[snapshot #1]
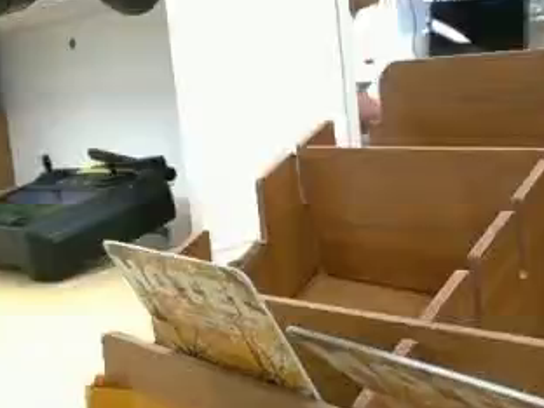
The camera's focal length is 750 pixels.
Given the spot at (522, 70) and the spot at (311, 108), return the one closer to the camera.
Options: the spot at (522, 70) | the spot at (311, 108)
the spot at (522, 70)

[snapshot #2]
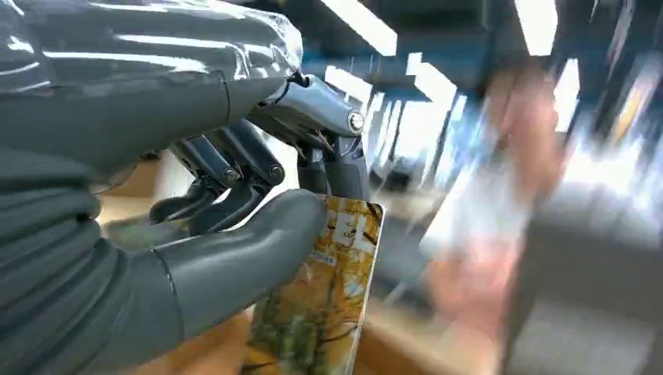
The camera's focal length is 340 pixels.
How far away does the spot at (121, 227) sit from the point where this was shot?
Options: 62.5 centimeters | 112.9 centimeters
62.5 centimeters

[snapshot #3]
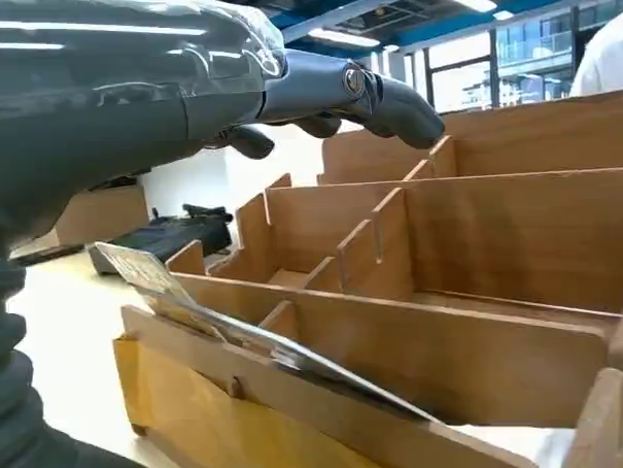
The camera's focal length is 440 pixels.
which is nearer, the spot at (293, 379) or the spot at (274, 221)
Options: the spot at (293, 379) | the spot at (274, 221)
the spot at (293, 379)

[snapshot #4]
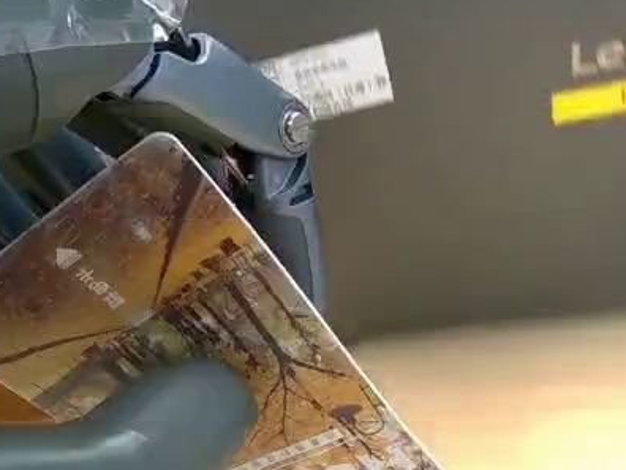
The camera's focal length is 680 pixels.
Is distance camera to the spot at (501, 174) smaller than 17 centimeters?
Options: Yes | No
No

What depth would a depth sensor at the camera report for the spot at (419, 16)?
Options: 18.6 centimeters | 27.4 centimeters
27.4 centimeters

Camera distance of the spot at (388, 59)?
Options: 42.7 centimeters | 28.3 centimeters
28.3 centimeters

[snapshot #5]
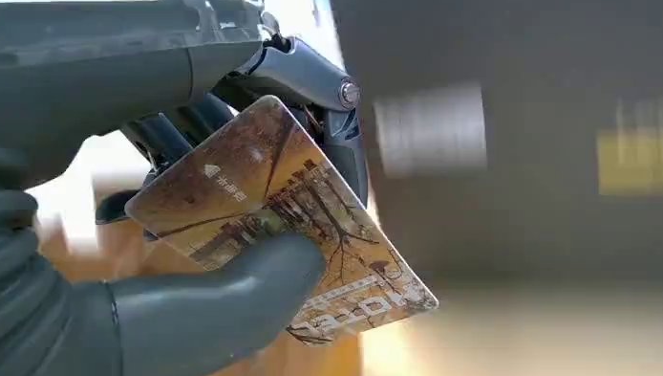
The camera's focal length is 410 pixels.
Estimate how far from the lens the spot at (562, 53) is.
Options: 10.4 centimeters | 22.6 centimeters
22.6 centimeters

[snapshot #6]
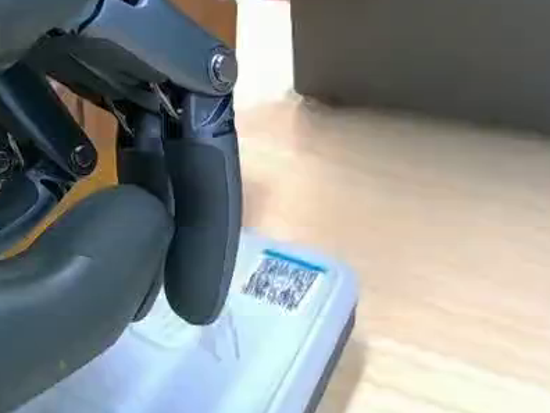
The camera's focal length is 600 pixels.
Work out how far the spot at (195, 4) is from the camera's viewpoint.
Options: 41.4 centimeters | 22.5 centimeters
22.5 centimeters

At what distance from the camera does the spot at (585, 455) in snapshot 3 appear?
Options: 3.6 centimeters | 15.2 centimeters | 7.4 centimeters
7.4 centimeters

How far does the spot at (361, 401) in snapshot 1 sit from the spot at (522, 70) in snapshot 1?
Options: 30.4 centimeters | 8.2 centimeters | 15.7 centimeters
15.7 centimeters

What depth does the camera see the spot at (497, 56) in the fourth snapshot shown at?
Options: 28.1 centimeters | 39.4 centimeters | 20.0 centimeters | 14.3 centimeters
28.1 centimeters

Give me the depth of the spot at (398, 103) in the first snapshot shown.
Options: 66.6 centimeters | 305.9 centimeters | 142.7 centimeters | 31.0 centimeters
31.0 centimeters

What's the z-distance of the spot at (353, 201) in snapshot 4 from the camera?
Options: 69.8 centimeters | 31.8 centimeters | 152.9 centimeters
31.8 centimeters

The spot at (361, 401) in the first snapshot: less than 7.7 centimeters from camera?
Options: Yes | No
No

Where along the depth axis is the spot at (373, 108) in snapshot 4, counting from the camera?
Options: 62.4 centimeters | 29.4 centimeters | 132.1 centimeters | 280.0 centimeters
29.4 centimeters

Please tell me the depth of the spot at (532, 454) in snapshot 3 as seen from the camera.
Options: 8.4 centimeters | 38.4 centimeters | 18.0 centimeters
8.4 centimeters

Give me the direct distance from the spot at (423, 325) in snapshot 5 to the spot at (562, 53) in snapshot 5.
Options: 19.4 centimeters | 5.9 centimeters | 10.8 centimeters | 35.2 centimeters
19.4 centimeters

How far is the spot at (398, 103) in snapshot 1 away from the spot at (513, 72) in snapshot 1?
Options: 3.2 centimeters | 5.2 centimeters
5.2 centimeters

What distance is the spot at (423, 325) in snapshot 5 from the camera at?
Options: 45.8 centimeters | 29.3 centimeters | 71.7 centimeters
29.3 centimeters

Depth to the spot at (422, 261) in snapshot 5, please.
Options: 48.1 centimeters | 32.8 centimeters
32.8 centimeters

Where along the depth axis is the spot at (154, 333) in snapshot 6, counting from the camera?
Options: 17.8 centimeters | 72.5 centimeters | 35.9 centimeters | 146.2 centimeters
17.8 centimeters

